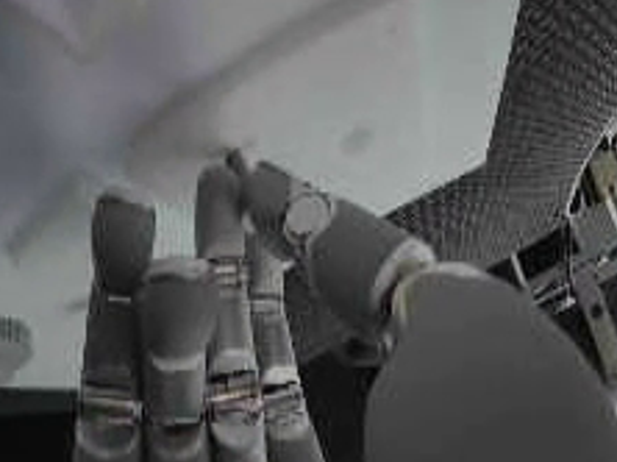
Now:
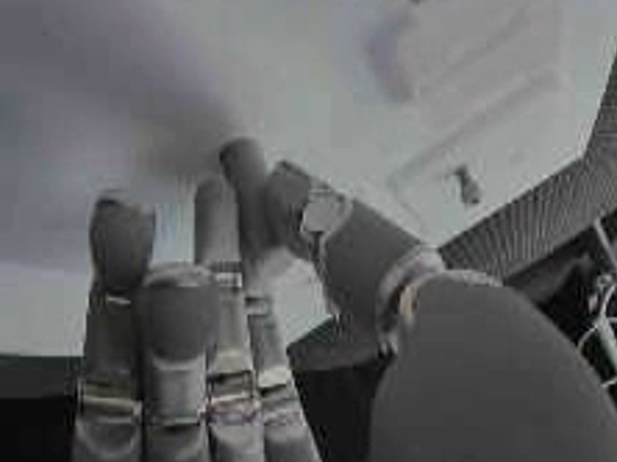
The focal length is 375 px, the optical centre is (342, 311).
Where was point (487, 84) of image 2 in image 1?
out of view
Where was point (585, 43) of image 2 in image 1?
out of view
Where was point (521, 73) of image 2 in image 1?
out of view
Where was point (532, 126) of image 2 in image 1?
[378, 87]
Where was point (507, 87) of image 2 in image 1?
out of view
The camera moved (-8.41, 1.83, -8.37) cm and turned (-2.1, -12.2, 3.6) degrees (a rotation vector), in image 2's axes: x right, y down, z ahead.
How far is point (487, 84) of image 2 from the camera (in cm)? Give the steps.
Match in image 1: out of view, so can't triangulate
Depth by eye ≈ 16.9 cm
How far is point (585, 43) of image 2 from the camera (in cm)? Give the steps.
Match in image 1: out of view, so can't triangulate
Depth by eye ≈ 16.1 cm
